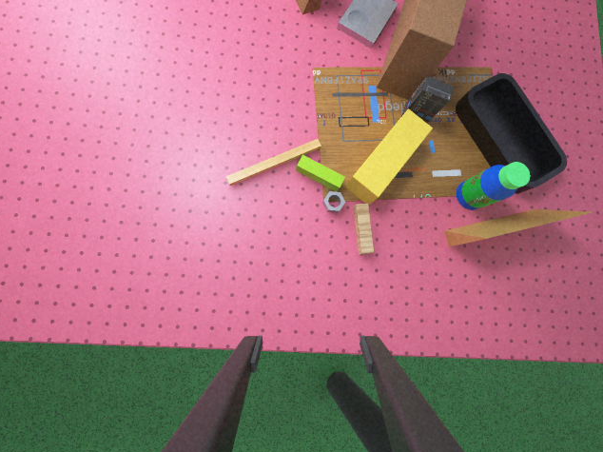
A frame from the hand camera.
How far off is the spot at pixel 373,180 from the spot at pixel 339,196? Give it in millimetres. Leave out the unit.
51
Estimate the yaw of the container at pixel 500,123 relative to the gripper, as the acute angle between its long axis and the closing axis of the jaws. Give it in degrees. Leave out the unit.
60
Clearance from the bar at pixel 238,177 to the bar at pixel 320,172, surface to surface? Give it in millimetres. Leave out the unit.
5
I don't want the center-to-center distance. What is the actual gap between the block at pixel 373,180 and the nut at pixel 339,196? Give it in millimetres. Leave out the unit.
15
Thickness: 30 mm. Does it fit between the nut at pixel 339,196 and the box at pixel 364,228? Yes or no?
no
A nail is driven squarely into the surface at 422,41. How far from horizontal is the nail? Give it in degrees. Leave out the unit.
0
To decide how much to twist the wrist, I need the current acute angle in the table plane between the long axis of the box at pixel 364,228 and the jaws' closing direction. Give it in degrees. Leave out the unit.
85
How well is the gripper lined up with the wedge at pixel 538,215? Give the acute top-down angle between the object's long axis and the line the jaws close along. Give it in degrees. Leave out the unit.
14
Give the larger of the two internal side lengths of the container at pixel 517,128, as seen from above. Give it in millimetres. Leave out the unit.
149
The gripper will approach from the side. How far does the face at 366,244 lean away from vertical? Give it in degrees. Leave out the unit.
89
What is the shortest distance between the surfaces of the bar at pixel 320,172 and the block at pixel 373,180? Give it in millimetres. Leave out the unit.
7
